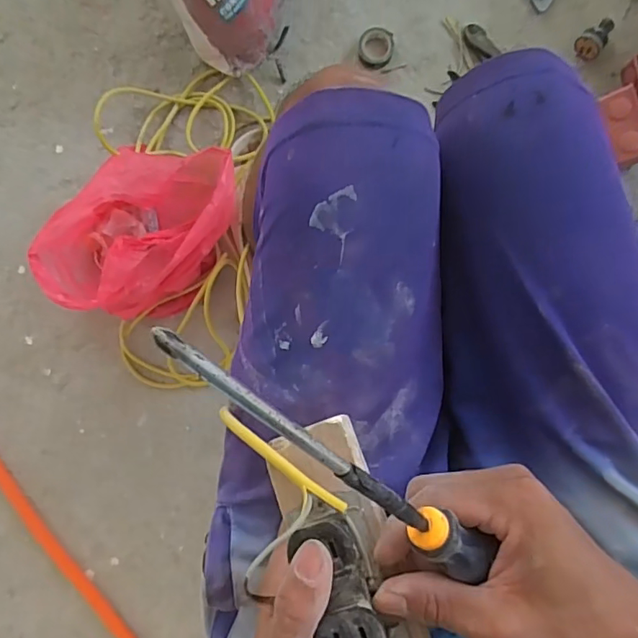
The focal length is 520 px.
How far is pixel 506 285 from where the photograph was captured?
0.304 metres

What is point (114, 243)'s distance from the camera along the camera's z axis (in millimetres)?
672

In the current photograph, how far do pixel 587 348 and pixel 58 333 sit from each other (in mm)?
775

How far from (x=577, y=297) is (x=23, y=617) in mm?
938

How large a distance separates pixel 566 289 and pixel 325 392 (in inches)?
5.78

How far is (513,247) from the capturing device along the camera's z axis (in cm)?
30.0

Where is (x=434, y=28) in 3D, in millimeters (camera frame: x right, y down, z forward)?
(170, -428, 766)

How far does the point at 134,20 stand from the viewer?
2.642ft

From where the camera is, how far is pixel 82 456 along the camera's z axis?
82.5 cm

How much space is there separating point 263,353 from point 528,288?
0.156 meters

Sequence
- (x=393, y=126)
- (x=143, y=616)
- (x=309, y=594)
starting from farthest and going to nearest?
(x=143, y=616)
(x=393, y=126)
(x=309, y=594)

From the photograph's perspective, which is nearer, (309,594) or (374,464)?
(309,594)

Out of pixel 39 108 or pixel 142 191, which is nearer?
pixel 142 191

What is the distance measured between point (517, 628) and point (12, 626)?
0.900m

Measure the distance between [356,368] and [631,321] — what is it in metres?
0.157

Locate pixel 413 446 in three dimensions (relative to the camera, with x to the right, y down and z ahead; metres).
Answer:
(0.057, 0.077, 0.314)

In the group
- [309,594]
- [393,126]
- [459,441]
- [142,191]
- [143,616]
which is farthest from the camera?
[143,616]

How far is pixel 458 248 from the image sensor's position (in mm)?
323

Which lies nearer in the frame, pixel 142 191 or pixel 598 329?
pixel 598 329

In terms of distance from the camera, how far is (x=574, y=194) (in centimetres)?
29.9

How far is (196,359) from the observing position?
0.459 feet

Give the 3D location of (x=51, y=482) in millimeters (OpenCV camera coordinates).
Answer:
(-425, 260, 826)

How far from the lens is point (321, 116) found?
0.939 feet
